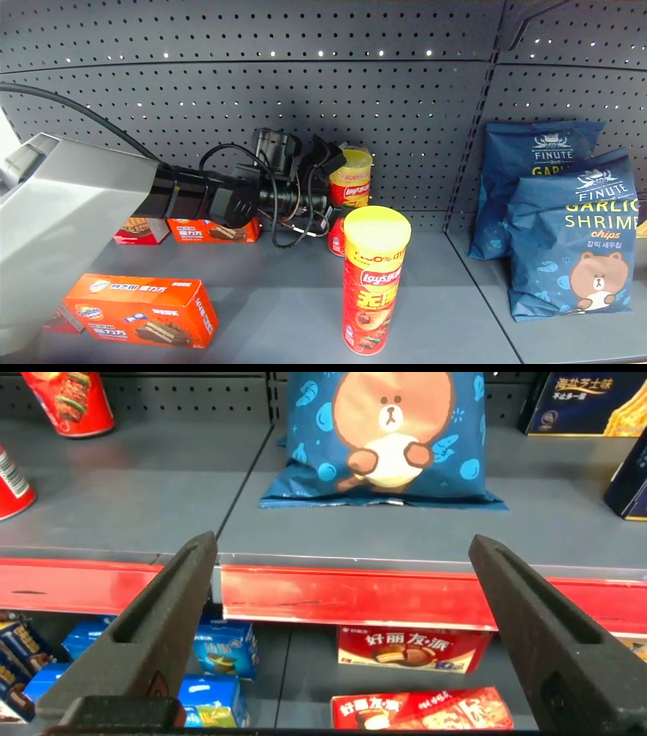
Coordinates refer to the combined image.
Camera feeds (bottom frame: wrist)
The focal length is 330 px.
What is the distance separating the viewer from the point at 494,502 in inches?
11.61

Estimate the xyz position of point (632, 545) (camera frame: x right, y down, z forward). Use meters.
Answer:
(0.233, -0.005, 0.243)

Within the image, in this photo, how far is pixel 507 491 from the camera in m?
0.309

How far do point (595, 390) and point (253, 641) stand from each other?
596mm

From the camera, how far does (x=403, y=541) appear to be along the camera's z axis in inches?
9.92

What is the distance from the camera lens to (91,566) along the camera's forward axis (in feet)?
0.791

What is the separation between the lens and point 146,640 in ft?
0.247

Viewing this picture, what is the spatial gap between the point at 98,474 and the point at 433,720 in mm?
504

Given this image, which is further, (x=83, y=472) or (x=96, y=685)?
(x=83, y=472)

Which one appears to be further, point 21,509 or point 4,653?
point 4,653

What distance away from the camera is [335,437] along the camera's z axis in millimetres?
247

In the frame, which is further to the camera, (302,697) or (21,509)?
(302,697)

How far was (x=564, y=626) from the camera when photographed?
8.1 cm

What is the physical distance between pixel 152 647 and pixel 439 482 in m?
0.249

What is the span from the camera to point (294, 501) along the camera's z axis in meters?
0.285

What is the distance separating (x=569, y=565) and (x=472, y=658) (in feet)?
1.355

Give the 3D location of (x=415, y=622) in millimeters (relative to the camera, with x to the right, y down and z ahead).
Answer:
(68, 51, 238)
